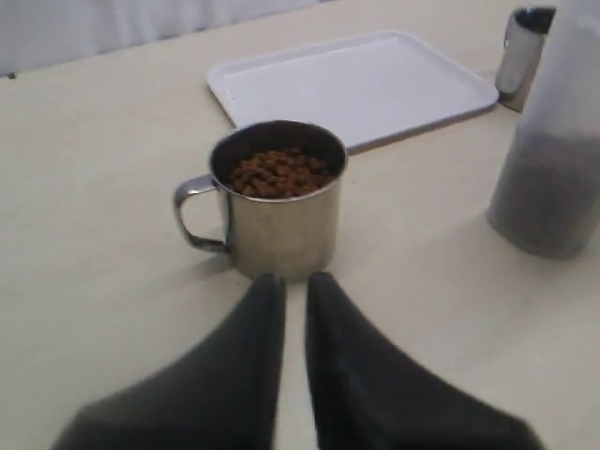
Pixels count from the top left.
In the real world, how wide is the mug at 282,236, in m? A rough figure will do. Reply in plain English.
To fit around the mug at 282,236, the fingers should spread 0.09 m.
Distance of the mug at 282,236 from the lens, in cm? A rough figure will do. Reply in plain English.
The mug at 282,236 lies at roughly 26 cm from the camera.
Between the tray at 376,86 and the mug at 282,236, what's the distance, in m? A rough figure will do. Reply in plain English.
Taking depth into account, the tray at 376,86 and the mug at 282,236 are 0.27 m apart.
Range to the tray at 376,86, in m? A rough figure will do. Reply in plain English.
Looking through the camera, the tray at 376,86 is about 0.48 m away.
